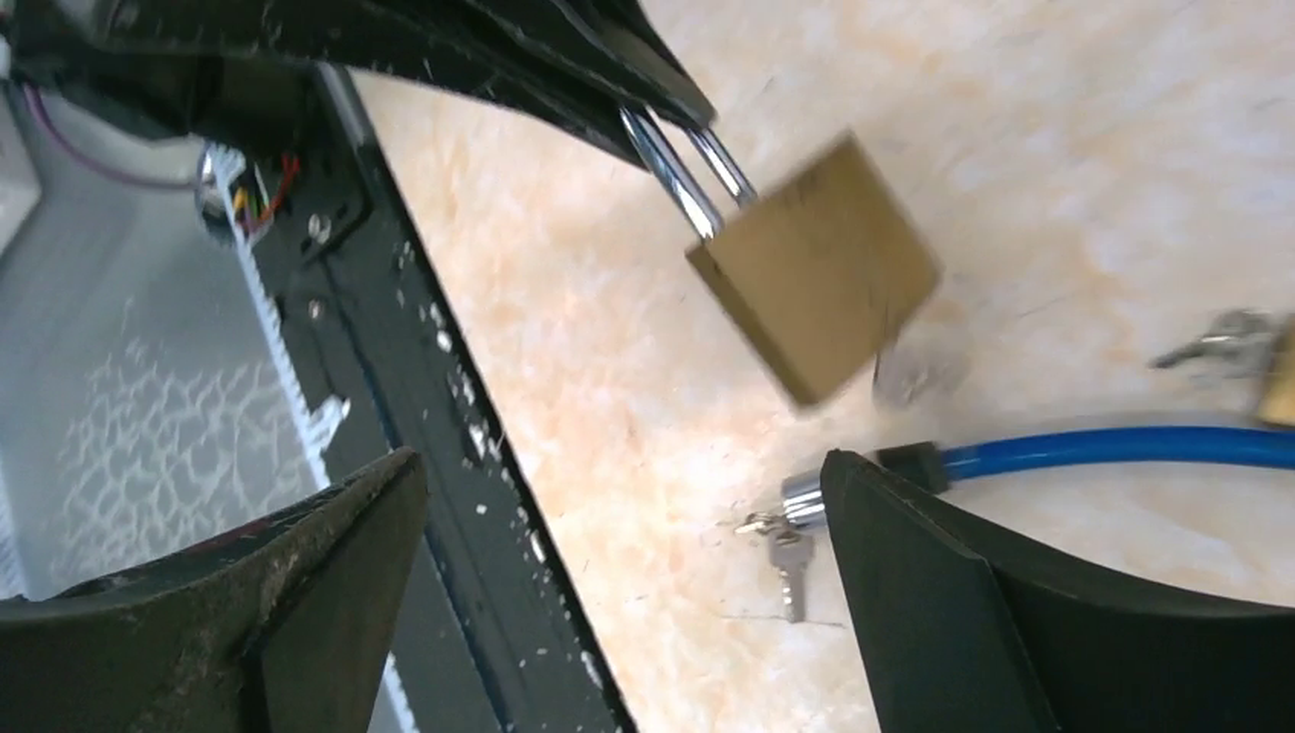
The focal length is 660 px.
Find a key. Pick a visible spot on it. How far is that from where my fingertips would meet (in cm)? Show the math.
Where the fingertips would meet: pixel (630, 462), depth ≈ 14.9 cm
Key: pixel (788, 542), depth ≈ 28.0 cm
Forward = object depth - fingertip depth = 28.0 - 14.9 = 13.1 cm
Right of the fingertips ≈ 6.4 cm
Down from the fingertips ≈ 5.3 cm
Straight-line distance = sqrt(forward^2 + right^2 + down^2) = sqrt(13.1^2 + 6.4^2 + 5.3^2) = 15.5 cm
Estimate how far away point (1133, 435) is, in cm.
21.9
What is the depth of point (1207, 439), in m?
0.21
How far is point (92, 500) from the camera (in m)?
0.50
